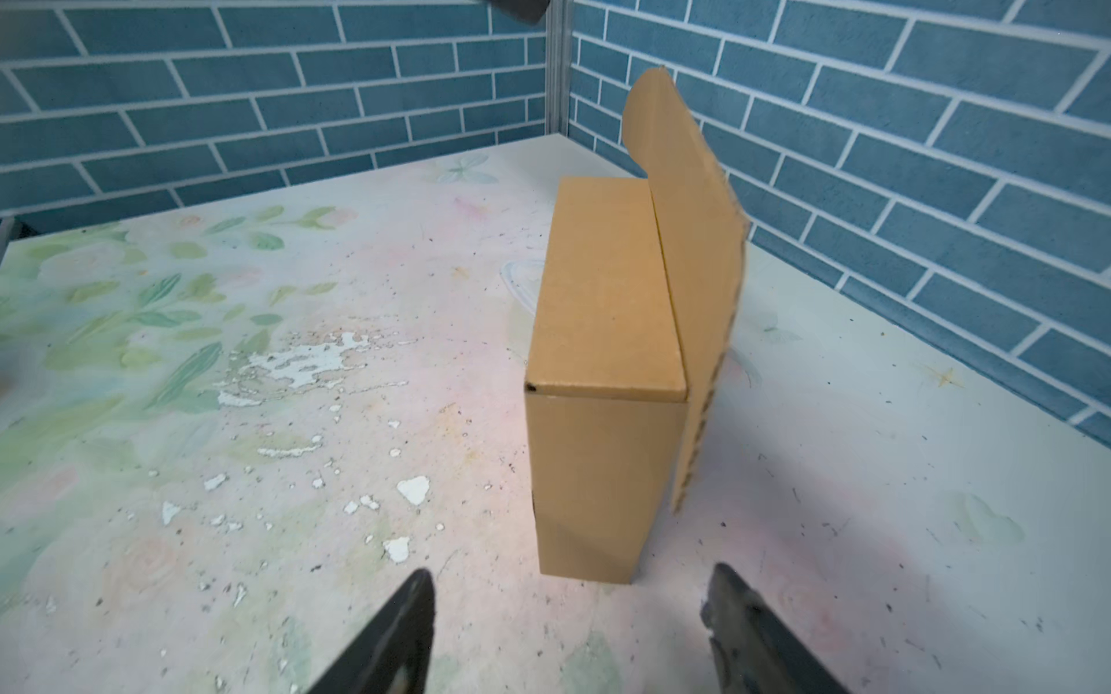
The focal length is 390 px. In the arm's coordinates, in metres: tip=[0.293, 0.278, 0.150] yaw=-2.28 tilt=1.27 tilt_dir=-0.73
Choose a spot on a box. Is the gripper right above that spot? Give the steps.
Box: at (646, 242)
Where the gripper would land: (544, 691)
Gap right in the image ≈ 0.034 m
Gap up in the image ≈ 0.122 m
Image right, in the arm's axes = (cos(yaw), sin(yaw)) = (cos(-2.28), sin(-2.28)) = (-0.651, -0.759)
Image up, in the arm's axes = (-sin(yaw), cos(yaw)) = (0.759, -0.651)
Move = gap right * image right + gap up * image up = 0.034 * (-0.651, -0.759) + 0.122 * (0.759, -0.651) = (0.070, -0.105) m
Target = tip + move = (0.293, 0.278) + (0.070, -0.105) = (0.363, 0.173) m
Length of the move = sqrt(0.070^2 + (-0.105)^2) = 0.126 m
Lined up (within 0.02 m)? 0.126 >= 0.02, so no
